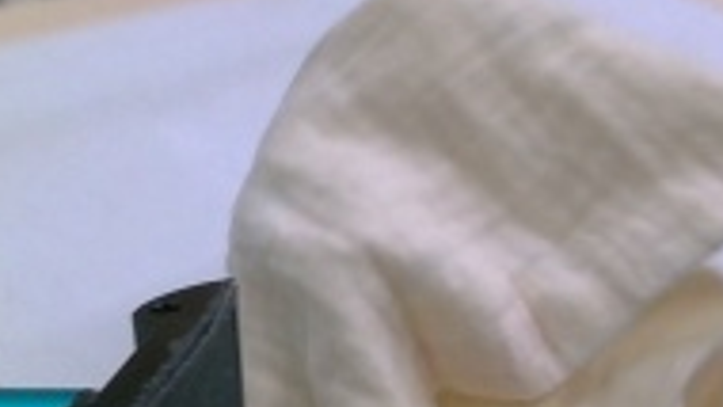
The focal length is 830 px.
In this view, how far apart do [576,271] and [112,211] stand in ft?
0.523

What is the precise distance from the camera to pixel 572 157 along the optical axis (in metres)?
0.183

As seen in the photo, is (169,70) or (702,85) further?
(169,70)

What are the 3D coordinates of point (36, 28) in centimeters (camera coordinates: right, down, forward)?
(-13.6, -7.2, 36.5)

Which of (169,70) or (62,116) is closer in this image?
(62,116)

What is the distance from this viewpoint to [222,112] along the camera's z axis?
32.7 centimetres

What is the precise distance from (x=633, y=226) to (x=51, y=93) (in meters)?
0.234

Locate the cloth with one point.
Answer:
[496, 321]

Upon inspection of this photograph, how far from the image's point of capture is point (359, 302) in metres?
0.170

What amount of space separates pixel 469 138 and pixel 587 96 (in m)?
0.028

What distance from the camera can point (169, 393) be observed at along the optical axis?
0.247 feet

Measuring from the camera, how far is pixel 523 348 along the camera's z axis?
0.168 meters

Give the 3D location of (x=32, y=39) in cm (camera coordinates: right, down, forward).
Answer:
(-13.4, -6.6, 35.4)

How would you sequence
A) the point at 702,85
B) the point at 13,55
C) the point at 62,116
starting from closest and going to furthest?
1. the point at 702,85
2. the point at 62,116
3. the point at 13,55

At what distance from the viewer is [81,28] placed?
36.7 cm

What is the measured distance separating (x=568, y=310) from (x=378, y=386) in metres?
0.044

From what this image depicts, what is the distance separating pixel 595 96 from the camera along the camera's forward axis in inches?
7.36

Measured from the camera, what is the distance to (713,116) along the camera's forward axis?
7.02 inches
